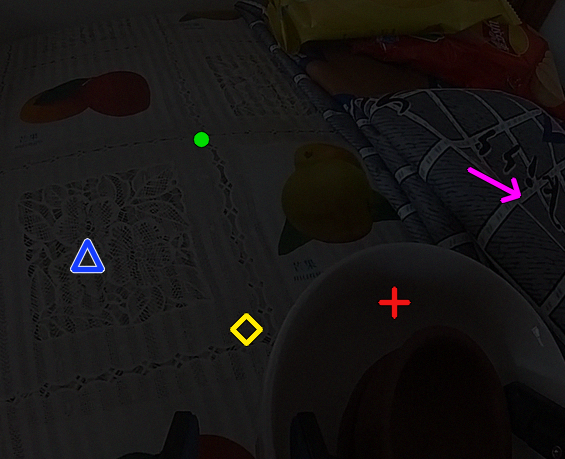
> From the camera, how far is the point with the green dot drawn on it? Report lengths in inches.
About 9.0in.
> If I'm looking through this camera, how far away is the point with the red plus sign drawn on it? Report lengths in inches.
About 5.6in.
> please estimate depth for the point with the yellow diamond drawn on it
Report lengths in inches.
About 6.7in.
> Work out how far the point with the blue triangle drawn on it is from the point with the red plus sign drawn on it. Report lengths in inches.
About 5.2in.
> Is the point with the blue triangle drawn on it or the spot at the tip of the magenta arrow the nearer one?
The point with the blue triangle drawn on it.
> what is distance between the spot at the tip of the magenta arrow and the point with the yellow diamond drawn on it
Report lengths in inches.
About 7.0in.
